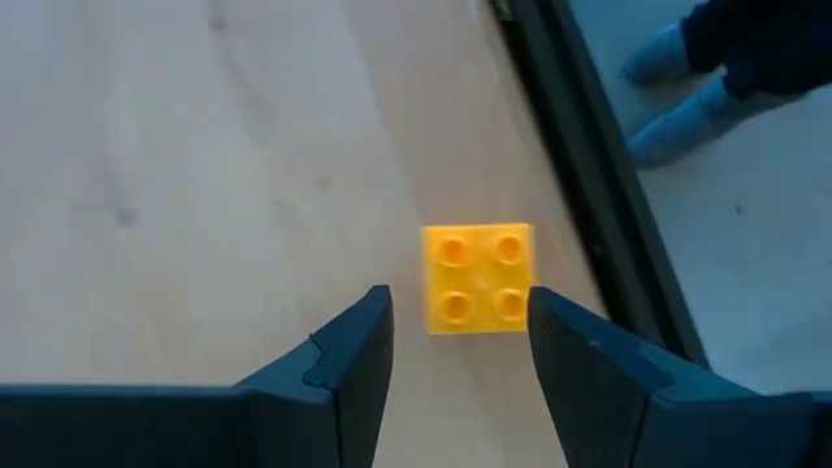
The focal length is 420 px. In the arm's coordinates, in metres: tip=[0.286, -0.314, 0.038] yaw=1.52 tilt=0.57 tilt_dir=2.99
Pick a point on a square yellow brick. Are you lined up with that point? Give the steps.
Square yellow brick: at (480, 278)
Spot straight below the gripper: (449, 314)
Gap right in the image ≈ 0.009 m
Gap up in the image ≈ 0.010 m
Image right, in the arm's axes = (cos(yaw), sin(yaw)) = (cos(1.52), sin(1.52)) = (0.051, 0.999)
Image up, in the arm's axes = (-sin(yaw), cos(yaw)) = (-0.999, 0.051)
Move = gap right × image right + gap up × image up = 0.009 × (0.051, 0.999) + 0.010 × (-0.999, 0.051) = (-0.010, 0.010) m
Target = tip + move = (0.286, -0.314) + (-0.010, 0.010) = (0.276, -0.304) m
Length of the move = √((-0.010)² + 0.010²) = 0.014 m
Lined up (within 0.02 m)? 0.014 < 0.02, so yes
